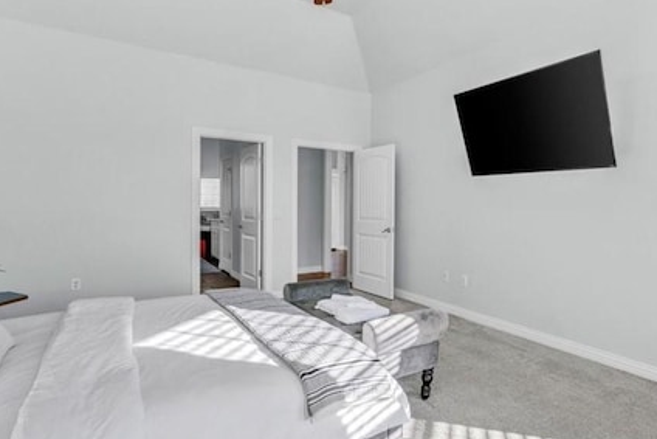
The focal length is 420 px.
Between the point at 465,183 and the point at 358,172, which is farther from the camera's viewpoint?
the point at 358,172

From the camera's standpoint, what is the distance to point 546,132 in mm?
3076

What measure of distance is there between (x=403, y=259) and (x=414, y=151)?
52.8 inches

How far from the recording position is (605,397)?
7.89ft

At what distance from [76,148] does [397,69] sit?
3.37 metres

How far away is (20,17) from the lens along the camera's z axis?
13.1ft

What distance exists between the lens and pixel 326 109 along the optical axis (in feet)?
17.8

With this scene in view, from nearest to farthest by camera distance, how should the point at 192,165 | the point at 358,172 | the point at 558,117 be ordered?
the point at 558,117 < the point at 192,165 < the point at 358,172

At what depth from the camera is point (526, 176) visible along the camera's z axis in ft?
11.6

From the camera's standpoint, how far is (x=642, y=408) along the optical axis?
7.38 feet

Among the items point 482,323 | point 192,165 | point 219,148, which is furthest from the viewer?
point 219,148

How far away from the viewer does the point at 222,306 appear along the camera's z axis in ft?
8.66

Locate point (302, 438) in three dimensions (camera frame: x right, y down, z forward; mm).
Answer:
(-79, 791, 1555)

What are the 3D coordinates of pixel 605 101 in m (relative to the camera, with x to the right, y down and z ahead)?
(1.90, -0.81, 2.60)

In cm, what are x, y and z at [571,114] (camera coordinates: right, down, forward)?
(179, -78, 284)

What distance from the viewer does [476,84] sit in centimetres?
398

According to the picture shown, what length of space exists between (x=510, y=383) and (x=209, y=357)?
1980 mm

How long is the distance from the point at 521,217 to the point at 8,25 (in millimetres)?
4730

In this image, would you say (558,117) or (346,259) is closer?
(558,117)

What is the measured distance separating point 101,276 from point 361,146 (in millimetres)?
3264

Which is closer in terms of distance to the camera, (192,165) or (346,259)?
(192,165)

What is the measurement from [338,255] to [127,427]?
18.7 feet

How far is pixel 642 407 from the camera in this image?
89.3 inches
